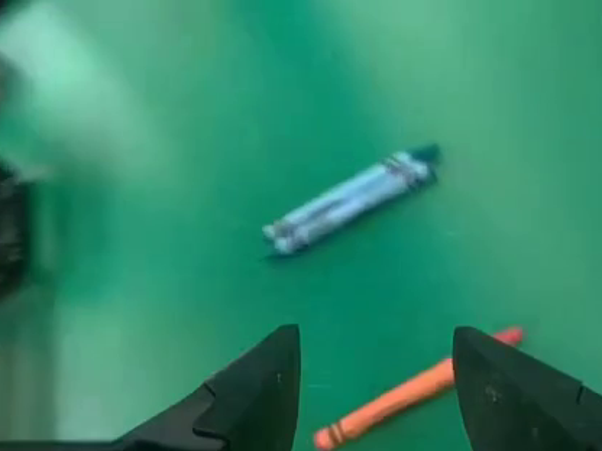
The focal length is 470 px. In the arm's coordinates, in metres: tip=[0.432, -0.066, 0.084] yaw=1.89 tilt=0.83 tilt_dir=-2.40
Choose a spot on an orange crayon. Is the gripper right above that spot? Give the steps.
Orange crayon: at (426, 385)
Going straight down, the gripper lands at: (452, 388)
Gap right in the picture ≈ -0.010 m
Gap up in the picture ≈ 0.002 m
Picture right, in the arm's axes = (cos(yaw), sin(yaw)) = (cos(1.89), sin(1.89)) = (-0.314, 0.949)
Picture up, in the arm's axes = (-sin(yaw), cos(yaw)) = (-0.949, -0.314)
Move = gap right × picture right + gap up × picture up = -0.010 × (-0.314, 0.949) + 0.002 × (-0.949, -0.314) = (0.001, -0.010) m
New position = tip + move = (0.432, -0.066) + (0.001, -0.010) = (0.433, -0.076) m
Length of the move = √(0.001² + (-0.010)²) = 0.010 m
Lined up (within 0.02 m)? 0.010 < 0.02, so yes
